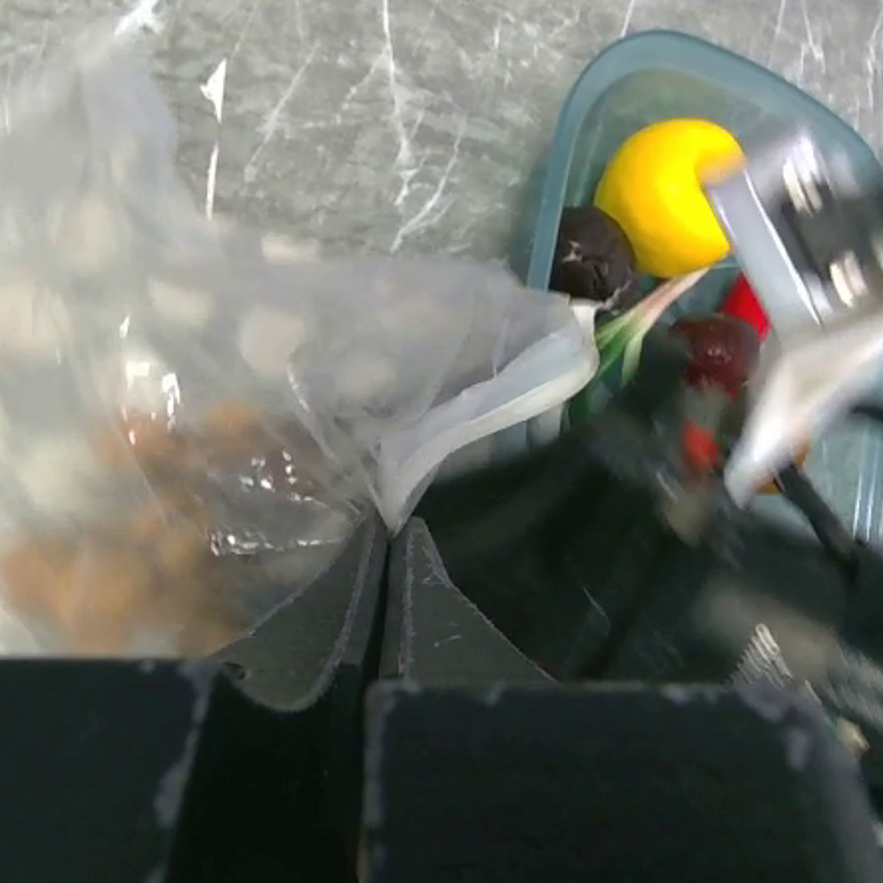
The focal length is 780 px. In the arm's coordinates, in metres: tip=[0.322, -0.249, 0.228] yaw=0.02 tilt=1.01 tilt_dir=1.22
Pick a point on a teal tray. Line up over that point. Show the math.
Teal tray: pixel (658, 76)
Where the gripper would land: (186, 496)
Gap right in the picture ~ 0.211 m
Gap up in the picture ~ 0.203 m
Picture right, in the arm's axes = (cos(yaw), sin(yaw)) = (cos(0.02), sin(0.02)) = (1.000, 0.020)
Picture up, in the arm's axes = (-sin(yaw), cos(yaw)) = (-0.020, 1.000)
Move = gap right * picture right + gap up * picture up = 0.211 * (1.000, 0.020) + 0.203 * (-0.020, 1.000) = (0.207, 0.207) m
New position = tip + move = (0.322, -0.249) + (0.207, 0.207) = (0.529, -0.042) m
Distance to move = sqrt(0.207**2 + 0.207**2) = 0.293 m
Already lined up (within 0.02 m)? 0.293 >= 0.02, so no
